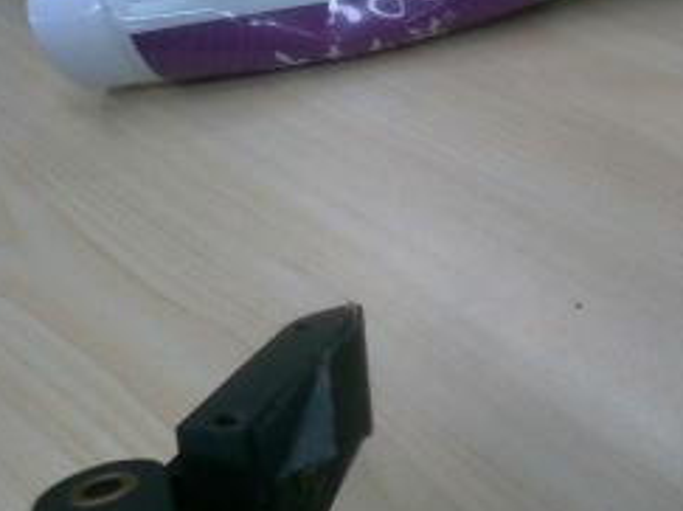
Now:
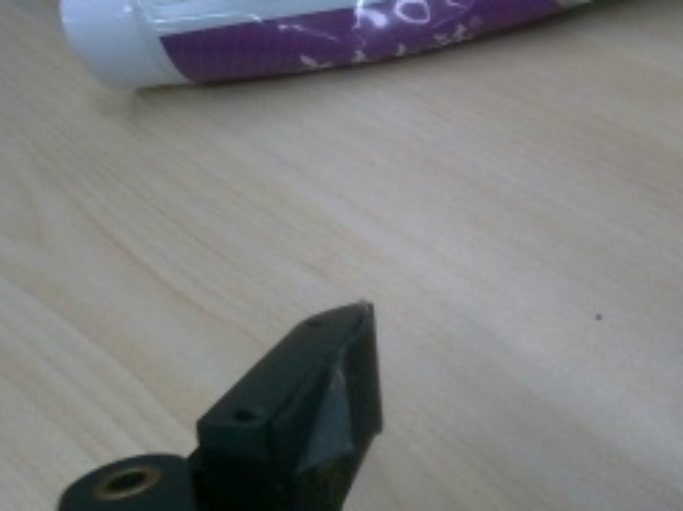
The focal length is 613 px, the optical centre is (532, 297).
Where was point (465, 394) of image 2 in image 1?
[448, 385]
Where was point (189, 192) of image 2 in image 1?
[166, 191]
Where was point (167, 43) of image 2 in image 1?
[138, 41]
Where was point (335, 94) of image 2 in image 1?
[311, 90]
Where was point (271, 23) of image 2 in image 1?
[243, 20]
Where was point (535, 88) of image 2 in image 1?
[511, 80]
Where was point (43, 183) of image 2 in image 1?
[15, 186]
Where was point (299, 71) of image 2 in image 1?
[273, 68]
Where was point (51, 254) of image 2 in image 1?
[26, 256]
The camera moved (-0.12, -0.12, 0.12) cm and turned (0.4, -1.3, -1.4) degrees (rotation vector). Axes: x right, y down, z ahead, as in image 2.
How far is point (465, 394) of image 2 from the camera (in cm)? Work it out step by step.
Match in image 1: (448, 385)
Lens distortion: small
Without the rotation = (448, 385) rotated by (-0.4, 1.3, 1.4) degrees = (460, 387)
Parallax in y = 387 - 394 = -7 px, too small to triangulate
Depth: about 12.9 cm
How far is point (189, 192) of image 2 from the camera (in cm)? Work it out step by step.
Match in image 1: (166, 191)
Lens distortion: small
Without the rotation = (166, 191) rotated by (-0.4, 1.3, 1.4) degrees = (188, 188)
Parallax in y = 188 - 192 = -4 px, too small to triangulate
Depth: about 16.1 cm
